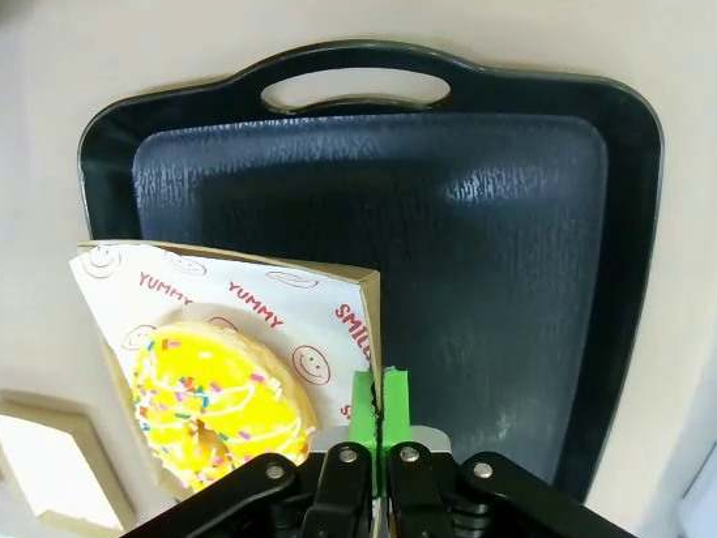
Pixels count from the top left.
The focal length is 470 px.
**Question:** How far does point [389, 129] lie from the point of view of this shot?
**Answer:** The range from the camera to point [389, 129] is 216 mm.

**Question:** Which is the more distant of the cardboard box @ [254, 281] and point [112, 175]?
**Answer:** In terms of distance to the camera, between the cardboard box @ [254, 281] and point [112, 175] the larger belongs to point [112, 175].

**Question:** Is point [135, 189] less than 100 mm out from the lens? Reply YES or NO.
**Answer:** NO.

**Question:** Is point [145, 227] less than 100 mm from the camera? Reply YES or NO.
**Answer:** NO.

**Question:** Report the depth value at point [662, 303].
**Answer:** Relative to the camera, point [662, 303] sits at a depth of 239 mm.

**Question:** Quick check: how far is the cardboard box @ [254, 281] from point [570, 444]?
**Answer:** The actual distance between the cardboard box @ [254, 281] and point [570, 444] is close to 236 mm.

